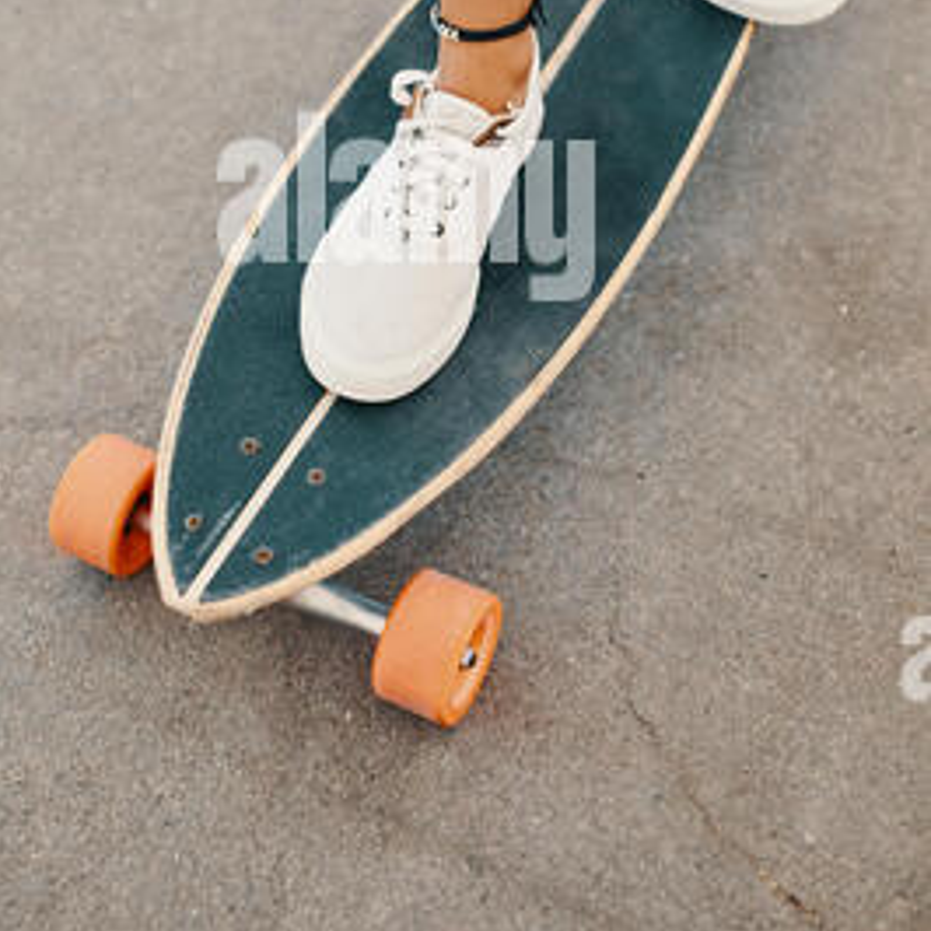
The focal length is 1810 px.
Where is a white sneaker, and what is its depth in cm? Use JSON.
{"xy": [414, 243], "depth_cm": 93.0}
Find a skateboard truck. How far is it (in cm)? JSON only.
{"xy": [400, 631], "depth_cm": 86.8}
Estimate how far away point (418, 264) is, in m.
0.927
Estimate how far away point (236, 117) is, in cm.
116.8
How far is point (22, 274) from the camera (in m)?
1.088
